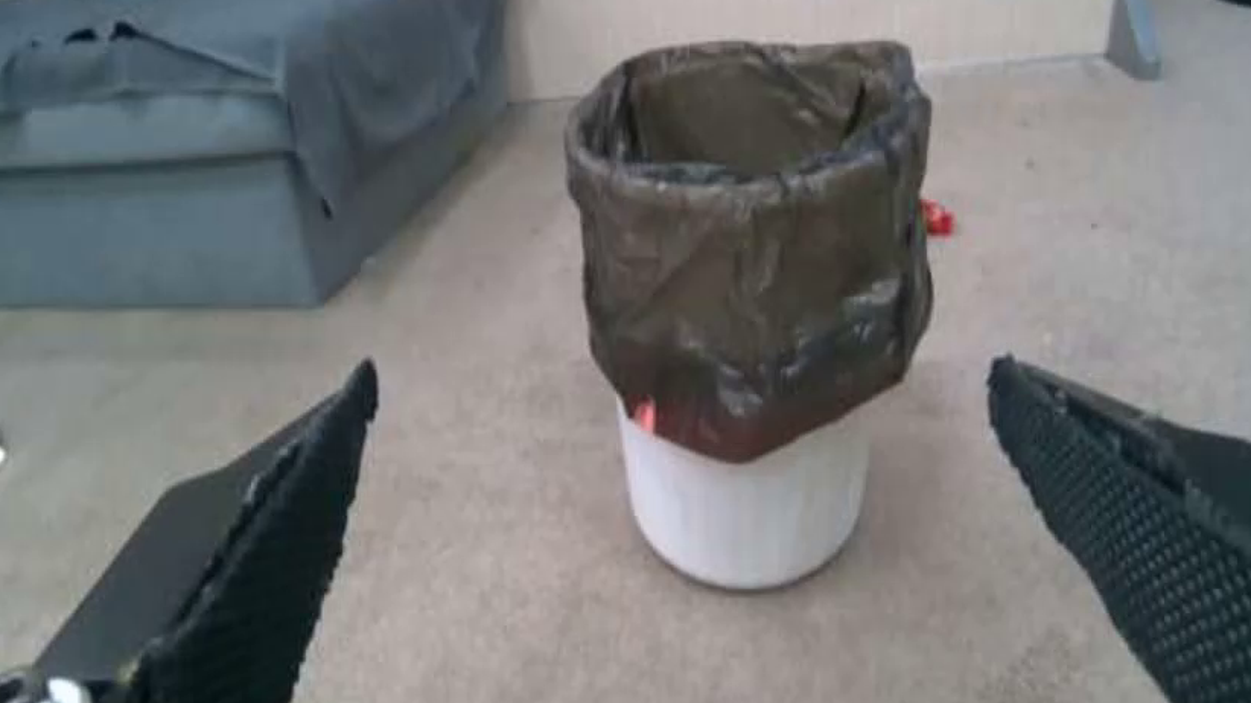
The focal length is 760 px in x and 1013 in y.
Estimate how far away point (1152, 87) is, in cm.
125.6
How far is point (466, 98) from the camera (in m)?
1.467
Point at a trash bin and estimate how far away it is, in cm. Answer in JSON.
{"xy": [761, 324], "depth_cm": 45.9}
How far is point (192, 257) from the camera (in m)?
1.102
